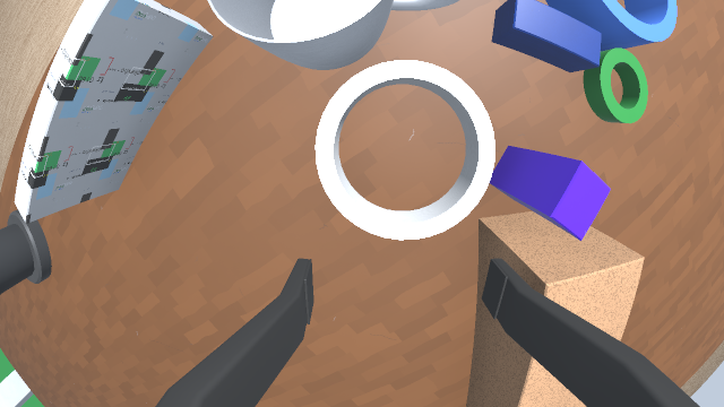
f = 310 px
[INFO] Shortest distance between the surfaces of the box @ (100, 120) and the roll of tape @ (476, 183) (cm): 9.4 centimeters
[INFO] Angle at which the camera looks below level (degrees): 75 degrees
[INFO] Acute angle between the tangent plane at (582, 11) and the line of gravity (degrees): 0 degrees
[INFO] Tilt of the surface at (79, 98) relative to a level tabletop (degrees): 90 degrees
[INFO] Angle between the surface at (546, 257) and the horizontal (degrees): 90 degrees
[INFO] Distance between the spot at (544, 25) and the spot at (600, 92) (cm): 6.3 centimeters
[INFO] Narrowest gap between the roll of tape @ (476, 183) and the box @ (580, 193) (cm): 0.9 centimeters
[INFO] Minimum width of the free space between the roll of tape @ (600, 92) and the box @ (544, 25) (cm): 1.2 centimeters
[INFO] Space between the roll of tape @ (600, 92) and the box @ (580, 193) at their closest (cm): 6.4 centimeters
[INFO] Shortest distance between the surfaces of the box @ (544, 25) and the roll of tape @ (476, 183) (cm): 4.0 centimeters
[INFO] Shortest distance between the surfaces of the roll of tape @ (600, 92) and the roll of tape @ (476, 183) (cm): 8.8 centimeters
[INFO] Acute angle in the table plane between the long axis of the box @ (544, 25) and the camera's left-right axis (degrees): 11 degrees
